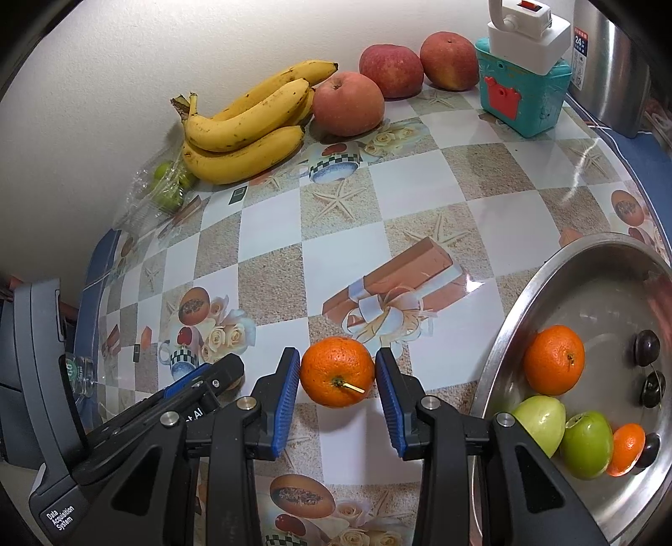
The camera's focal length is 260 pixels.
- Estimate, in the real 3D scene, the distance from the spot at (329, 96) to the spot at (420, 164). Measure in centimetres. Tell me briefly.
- approx 10.8 cm
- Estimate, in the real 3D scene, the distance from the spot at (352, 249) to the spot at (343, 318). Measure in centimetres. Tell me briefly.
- approx 5.2 cm
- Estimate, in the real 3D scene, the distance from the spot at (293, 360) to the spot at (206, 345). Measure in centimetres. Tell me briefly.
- approx 14.8 cm
